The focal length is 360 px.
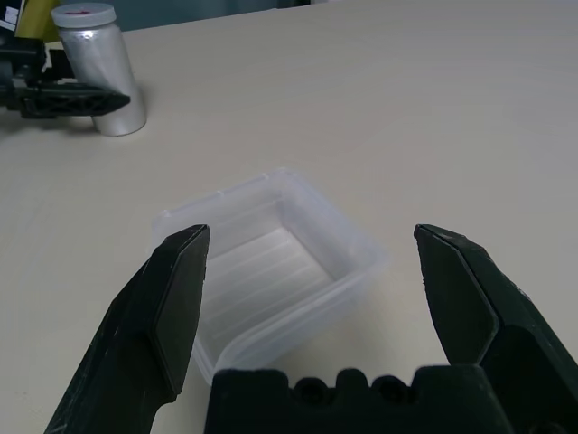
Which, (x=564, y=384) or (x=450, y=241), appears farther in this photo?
(x=450, y=241)

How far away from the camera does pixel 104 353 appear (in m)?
0.07

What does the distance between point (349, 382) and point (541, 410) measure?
40 mm

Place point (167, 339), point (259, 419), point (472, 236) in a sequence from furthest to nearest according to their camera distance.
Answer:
point (472, 236) → point (167, 339) → point (259, 419)

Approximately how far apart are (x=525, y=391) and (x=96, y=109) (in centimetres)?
39.9

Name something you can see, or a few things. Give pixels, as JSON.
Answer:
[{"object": "empty box", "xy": [272, 262]}]

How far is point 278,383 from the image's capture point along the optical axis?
2.41 inches

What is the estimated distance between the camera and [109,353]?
71 mm

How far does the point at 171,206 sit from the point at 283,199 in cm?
9.8

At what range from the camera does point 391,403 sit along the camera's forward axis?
5.7 cm

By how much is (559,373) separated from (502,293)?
20mm

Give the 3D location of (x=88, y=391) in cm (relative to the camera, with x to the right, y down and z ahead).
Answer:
(-3.5, 3.2, 6.4)

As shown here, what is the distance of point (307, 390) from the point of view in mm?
64

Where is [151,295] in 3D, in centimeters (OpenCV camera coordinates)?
(-3.1, 1.9, 8.4)

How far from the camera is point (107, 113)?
368 millimetres

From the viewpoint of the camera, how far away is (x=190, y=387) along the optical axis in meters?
0.20

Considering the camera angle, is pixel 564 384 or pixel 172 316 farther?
pixel 172 316

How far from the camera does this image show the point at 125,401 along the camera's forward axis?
2.79 inches
